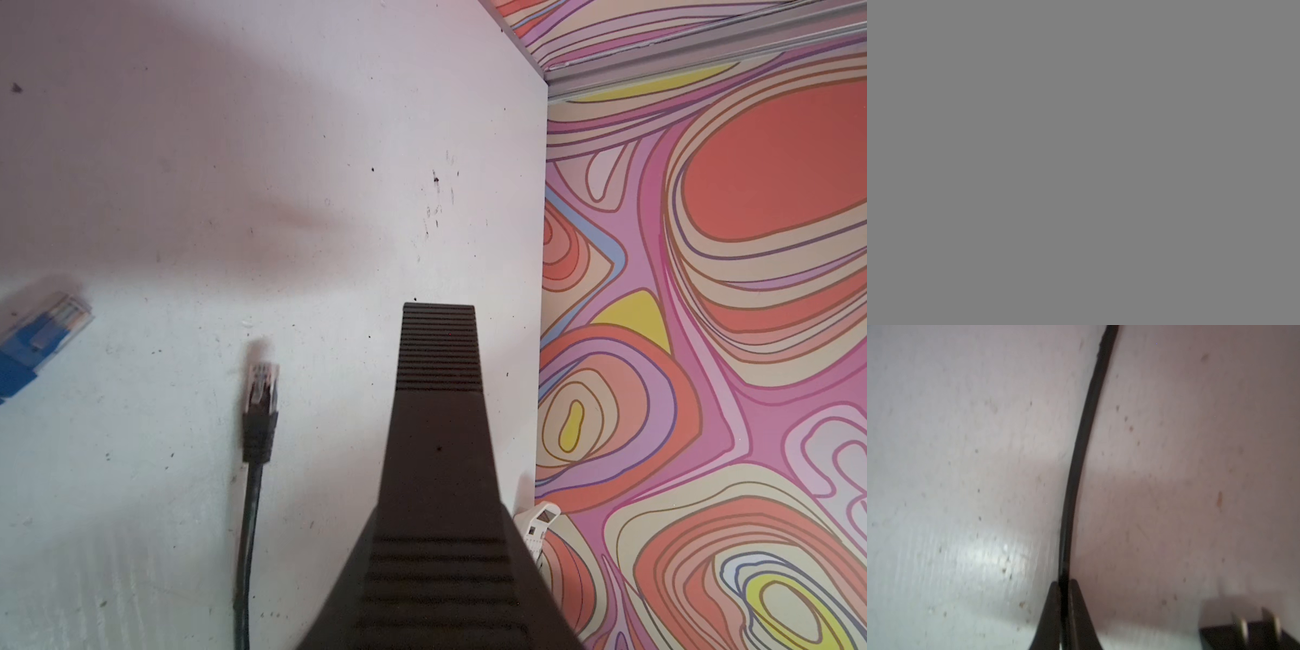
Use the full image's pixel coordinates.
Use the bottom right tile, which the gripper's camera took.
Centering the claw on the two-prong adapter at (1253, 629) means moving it 3.6 inches right and 0.3 inches down.
